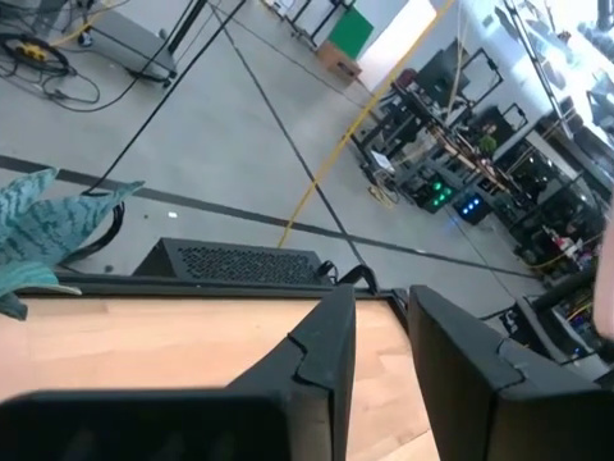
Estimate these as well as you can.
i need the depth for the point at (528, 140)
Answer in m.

4.67 m

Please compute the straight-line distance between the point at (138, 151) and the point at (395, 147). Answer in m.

3.37 m

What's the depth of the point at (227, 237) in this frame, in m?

2.24 m

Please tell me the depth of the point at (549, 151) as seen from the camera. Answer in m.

4.57 m

